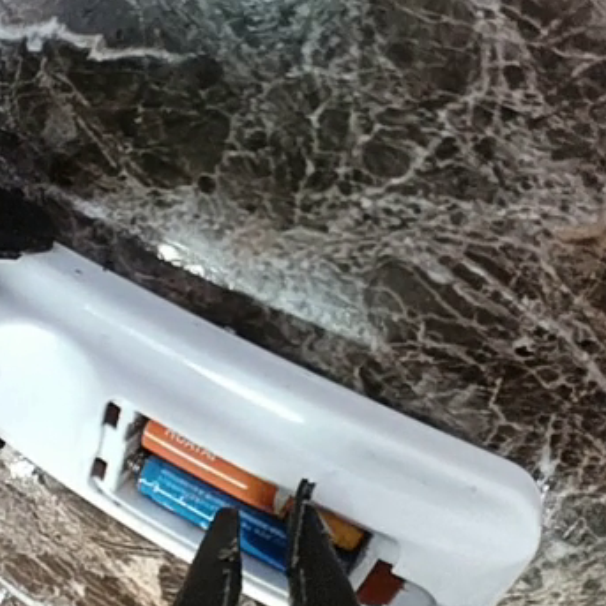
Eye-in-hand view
Prompt: If a printed copy of the photo were rotated by 180 degrees twice, where would the blue battery near (195,500) be, right or left?
Response: left

Prompt: Splitting the photo down the middle, which half would be wrong to throw away if the blue battery near (195,500) is needed, right or left?
Response: left

